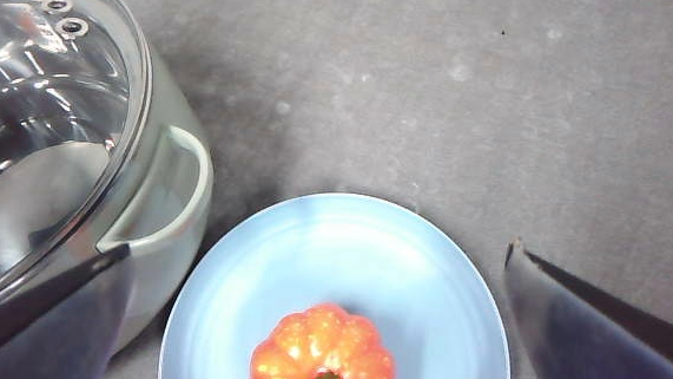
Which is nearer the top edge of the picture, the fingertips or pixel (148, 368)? the fingertips
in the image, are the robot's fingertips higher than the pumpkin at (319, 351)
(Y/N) Y
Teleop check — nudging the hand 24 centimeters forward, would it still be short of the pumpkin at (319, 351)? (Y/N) N
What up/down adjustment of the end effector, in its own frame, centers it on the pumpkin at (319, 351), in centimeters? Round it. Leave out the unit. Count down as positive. 12
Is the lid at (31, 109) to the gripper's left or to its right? left
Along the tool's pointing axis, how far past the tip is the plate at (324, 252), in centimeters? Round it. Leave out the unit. 20
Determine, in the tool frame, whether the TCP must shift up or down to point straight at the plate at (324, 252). down
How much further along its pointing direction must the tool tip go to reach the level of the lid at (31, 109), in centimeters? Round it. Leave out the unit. 25
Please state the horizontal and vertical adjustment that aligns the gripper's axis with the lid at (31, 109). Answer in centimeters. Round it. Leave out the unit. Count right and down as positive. (-21, 3)
